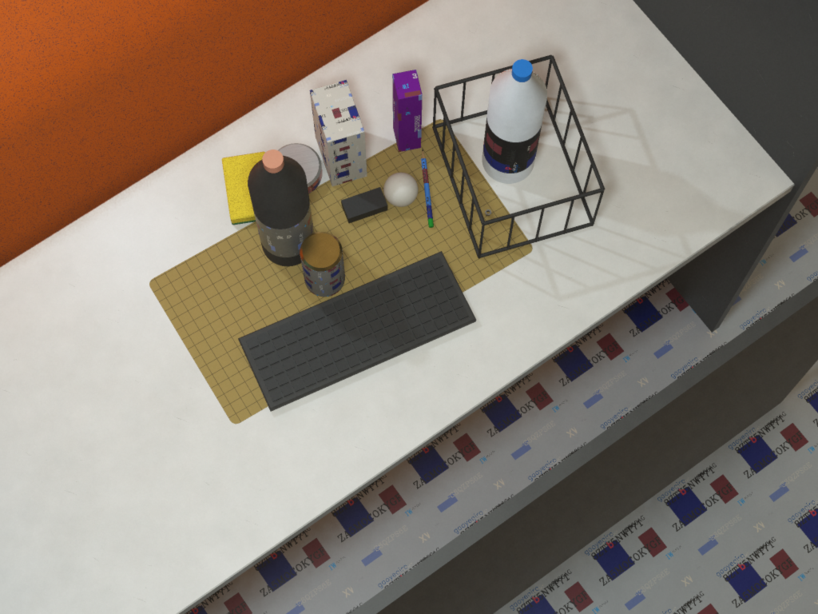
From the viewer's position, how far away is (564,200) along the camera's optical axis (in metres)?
2.30

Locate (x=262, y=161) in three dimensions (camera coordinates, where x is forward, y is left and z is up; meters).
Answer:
(2.189, 0.216, 0.215)

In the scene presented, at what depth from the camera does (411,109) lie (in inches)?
92.55

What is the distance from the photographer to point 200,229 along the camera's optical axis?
243.6 centimetres

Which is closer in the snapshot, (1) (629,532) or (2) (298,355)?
(2) (298,355)

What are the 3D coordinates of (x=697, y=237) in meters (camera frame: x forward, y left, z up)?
(2.436, -0.474, 0.115)

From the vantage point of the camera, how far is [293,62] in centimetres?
288.7

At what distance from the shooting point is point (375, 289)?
7.819 ft

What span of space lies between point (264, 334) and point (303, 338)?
0.06 meters

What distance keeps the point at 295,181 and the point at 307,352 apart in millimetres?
304

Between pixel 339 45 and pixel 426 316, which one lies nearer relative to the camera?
pixel 426 316

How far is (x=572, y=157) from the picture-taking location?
2483 millimetres

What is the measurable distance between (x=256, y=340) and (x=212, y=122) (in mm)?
683

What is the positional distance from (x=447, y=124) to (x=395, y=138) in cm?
16.4

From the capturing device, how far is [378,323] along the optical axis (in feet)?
7.75

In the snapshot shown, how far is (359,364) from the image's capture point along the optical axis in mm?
2343

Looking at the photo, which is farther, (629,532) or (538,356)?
(629,532)
